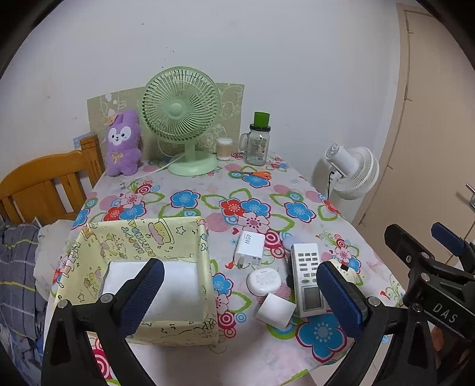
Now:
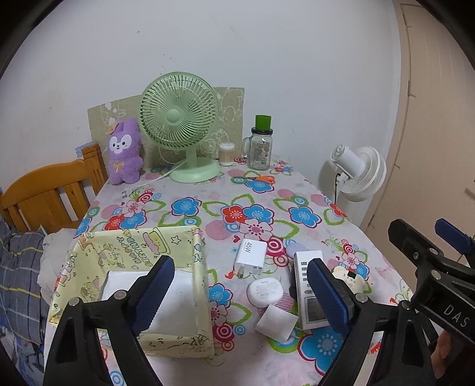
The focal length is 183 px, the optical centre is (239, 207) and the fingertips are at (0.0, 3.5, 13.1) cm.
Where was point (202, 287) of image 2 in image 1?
[210, 274]
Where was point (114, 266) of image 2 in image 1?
[116, 256]
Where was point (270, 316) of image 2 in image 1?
[269, 304]
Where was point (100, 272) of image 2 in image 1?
[102, 263]
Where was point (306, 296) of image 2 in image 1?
[303, 286]
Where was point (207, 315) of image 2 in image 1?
[214, 302]
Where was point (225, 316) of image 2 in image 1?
[226, 304]
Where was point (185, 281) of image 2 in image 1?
[187, 271]
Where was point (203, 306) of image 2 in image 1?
[210, 293]
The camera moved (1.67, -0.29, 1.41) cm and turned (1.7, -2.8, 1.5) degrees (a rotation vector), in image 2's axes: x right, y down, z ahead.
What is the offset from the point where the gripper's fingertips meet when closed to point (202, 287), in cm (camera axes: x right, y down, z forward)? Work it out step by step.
In image 1: (210, 274)
Lens distortion: small
Without the rotation = (210, 274) rotated by (-1.7, 2.8, -1.5) degrees = (221, 280)
Parallax in x = 221 - 202 = 19 px
Pixels from centre = 221 - 239 = -18 px
Depth = (focal length * move right - pixels from centre * move ahead) / parallax = (183 * 1.67 - (-18) * 1.41) / 19 = (305.61 - (-25.38)) / 19 = 330.99 / 19 = 17.4 cm
Right of the camera: about -3.8 cm
Down from the camera: about 8.2 cm
From the fingertips = (right, down, depth) - fingertips = (-3.8, 8.2, 17.4) - (0.0, 3.5, 13.1) = (-3.8, 4.7, 4.3) cm
Between the fingers? no
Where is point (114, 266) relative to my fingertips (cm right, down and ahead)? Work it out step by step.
In image 1: (116, 256)
Lens distortion: too large to triangulate
Depth: about 24.1 cm
Right of the camera: about -20.8 cm
Down from the camera: about 9.8 cm
From the fingertips = (right, down, depth) - fingertips = (-20.8, 9.8, 24.1) - (0.0, 3.5, 13.1) = (-20.8, 6.3, 11.0) cm
Between the fingers? no
